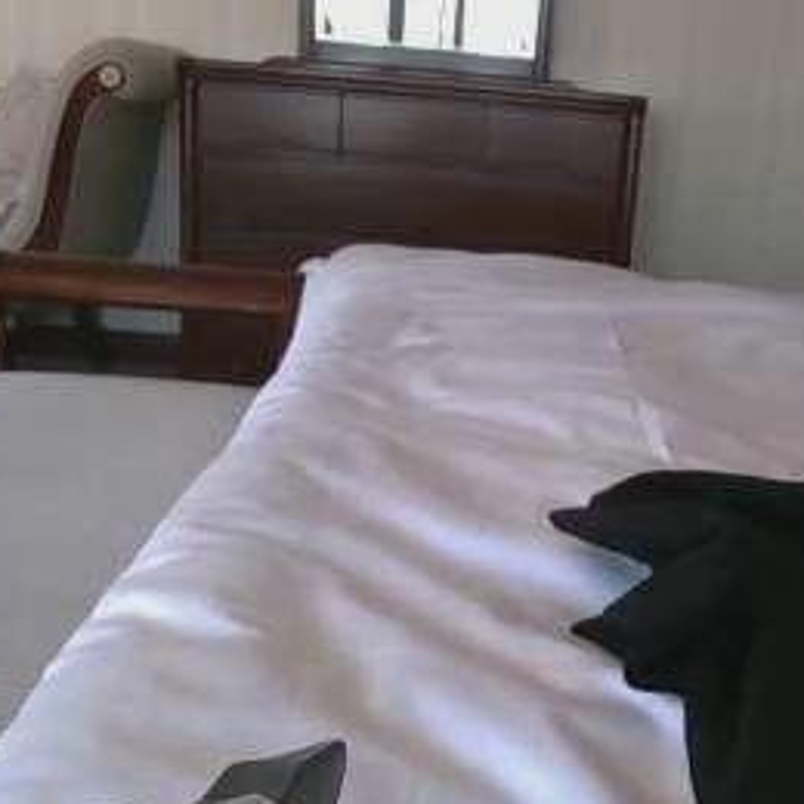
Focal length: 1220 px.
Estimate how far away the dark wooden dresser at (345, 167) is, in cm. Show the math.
Physical span ≈ 112.5 cm
Opposite edges: (184, 162), (635, 176)
Span in the image = √((635 - 184)² + (176 - 162)²) = 451 px
Distance from the camera = focal length · physical span / span in the image = 1220 · 112.5 / 451 = 304.3 cm
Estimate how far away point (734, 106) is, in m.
3.522
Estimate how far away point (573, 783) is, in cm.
41.3
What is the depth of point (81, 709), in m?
0.442
